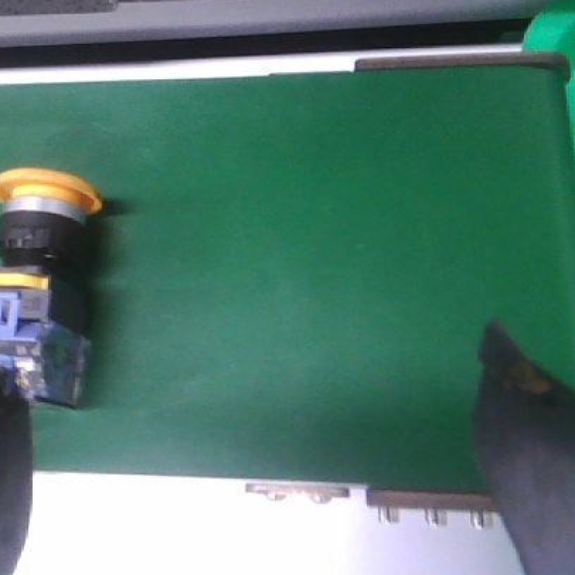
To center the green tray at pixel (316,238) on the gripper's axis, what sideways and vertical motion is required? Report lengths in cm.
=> 2.6cm to the right / 2.3cm down
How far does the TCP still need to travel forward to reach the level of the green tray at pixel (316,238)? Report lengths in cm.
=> 13.3cm
